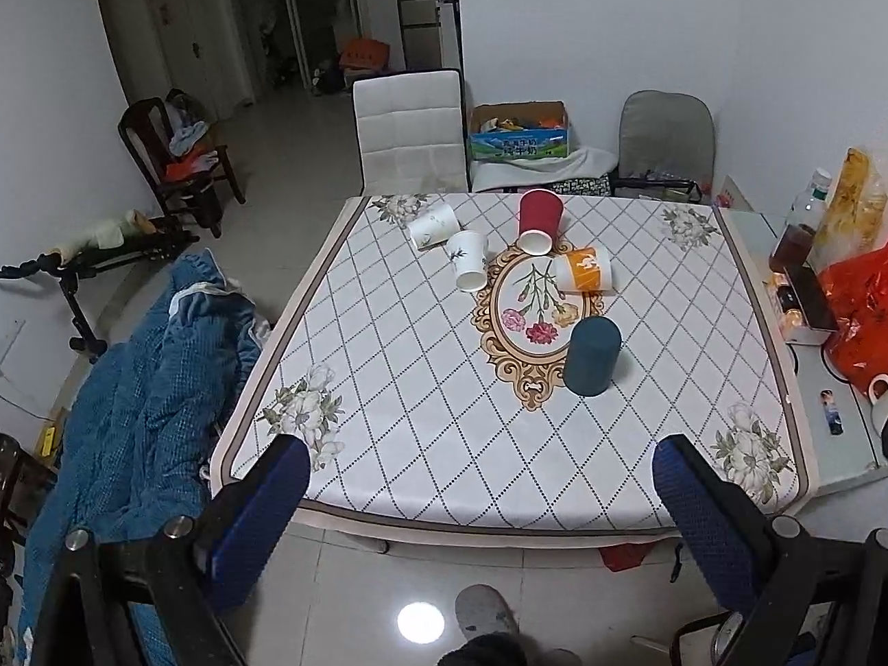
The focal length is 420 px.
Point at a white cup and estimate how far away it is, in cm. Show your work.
Position in the image: (466, 248)
Edge pixels: (466, 230), (467, 291)
Size in pixels = √((467 − 466)² + (291 − 230)²) = 61 px
Physical size ≈ 10.9 cm
Depth = focal length × physical size / size in pixels = 420 × 10.9 / 61 = 75.0 cm
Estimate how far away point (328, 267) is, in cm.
80.0
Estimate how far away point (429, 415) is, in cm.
57.6
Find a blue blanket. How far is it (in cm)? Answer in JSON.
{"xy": [138, 434], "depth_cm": 83.3}
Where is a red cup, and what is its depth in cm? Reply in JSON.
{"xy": [542, 208], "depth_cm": 77.9}
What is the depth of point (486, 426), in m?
0.561
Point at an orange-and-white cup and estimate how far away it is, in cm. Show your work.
Position in the image: (584, 270)
Edge pixels: (554, 273), (610, 266)
Size in pixels = √((610 − 554)² + (273 − 266)²) = 56 px
Physical size ≈ 9.5 cm
Depth = focal length × physical size / size in pixels = 420 × 9.5 / 56 = 71.2 cm
